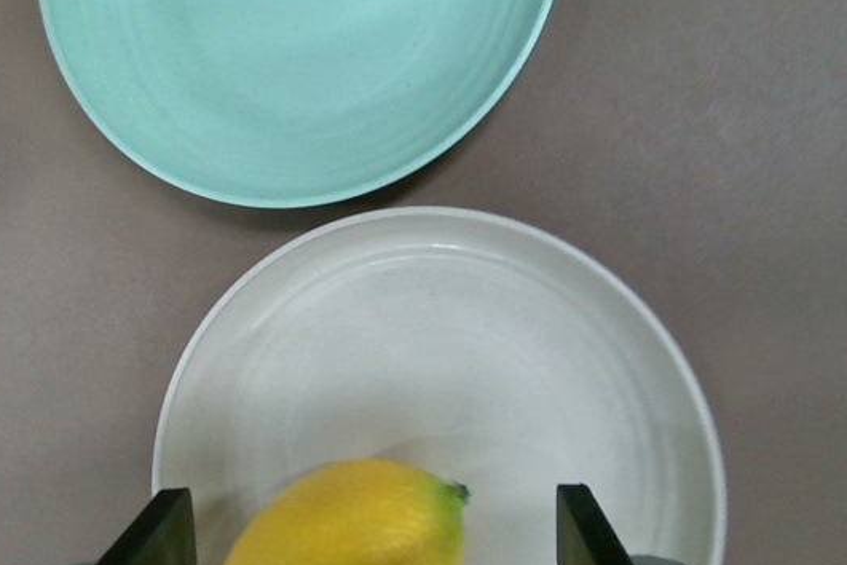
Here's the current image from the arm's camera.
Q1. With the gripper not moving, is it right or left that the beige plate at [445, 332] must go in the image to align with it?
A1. left

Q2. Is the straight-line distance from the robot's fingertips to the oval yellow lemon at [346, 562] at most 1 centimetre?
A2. No

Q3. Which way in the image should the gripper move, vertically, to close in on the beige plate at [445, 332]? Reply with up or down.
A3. up

